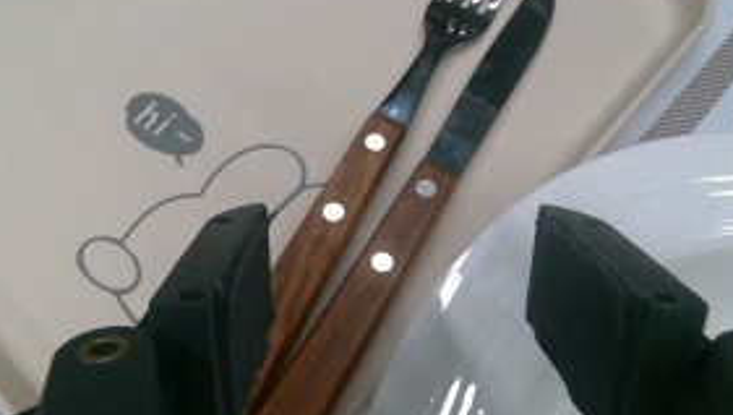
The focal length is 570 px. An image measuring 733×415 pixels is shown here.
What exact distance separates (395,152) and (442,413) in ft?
0.273

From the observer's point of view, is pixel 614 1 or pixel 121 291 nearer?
pixel 121 291

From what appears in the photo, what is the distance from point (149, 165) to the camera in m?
0.180

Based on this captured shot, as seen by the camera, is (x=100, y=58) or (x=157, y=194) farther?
(x=100, y=58)

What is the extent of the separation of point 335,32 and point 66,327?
0.434 ft

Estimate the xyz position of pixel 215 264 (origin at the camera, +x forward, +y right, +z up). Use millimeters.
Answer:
(77, -21, -8)

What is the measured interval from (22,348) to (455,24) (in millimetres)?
173

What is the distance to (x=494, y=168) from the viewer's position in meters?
0.182

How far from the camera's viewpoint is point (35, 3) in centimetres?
21.3

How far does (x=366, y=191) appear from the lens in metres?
0.166

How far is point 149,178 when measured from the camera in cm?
17.8

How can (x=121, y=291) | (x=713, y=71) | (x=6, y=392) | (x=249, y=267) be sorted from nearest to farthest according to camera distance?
1. (x=249, y=267)
2. (x=6, y=392)
3. (x=121, y=291)
4. (x=713, y=71)

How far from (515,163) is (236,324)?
129 millimetres

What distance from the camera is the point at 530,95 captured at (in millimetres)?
196

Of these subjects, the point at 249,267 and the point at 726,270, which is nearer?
the point at 249,267

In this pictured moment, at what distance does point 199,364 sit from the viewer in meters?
0.069

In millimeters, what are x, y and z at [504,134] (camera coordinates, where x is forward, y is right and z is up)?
(188, 45, 24)

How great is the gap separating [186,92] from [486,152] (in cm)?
10.3

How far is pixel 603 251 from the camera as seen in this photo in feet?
0.278

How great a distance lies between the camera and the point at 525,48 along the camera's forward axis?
8.00 inches

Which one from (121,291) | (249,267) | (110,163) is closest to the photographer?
(249,267)

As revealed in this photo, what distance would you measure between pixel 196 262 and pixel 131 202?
4.23 inches

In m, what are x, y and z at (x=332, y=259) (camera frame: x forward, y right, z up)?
(0.157, -0.009, -0.015)
